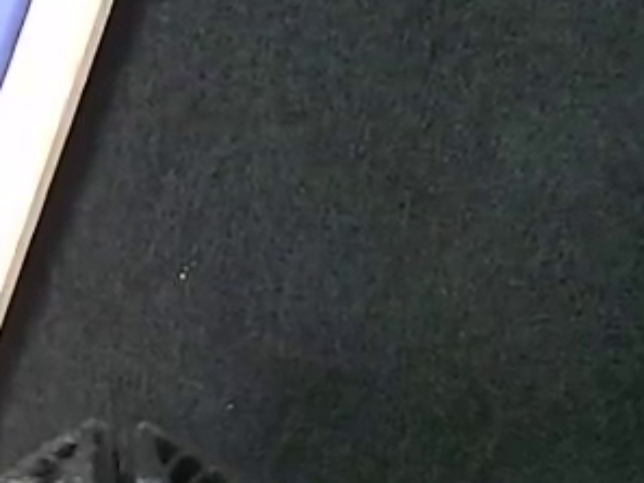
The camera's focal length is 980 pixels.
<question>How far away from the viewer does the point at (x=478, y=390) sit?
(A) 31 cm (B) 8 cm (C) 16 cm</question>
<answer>C</answer>
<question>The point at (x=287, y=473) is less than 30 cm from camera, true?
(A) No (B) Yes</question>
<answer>B</answer>
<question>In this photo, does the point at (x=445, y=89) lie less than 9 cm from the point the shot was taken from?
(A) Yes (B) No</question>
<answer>B</answer>
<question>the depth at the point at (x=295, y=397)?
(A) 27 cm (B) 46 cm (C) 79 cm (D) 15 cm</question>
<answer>D</answer>
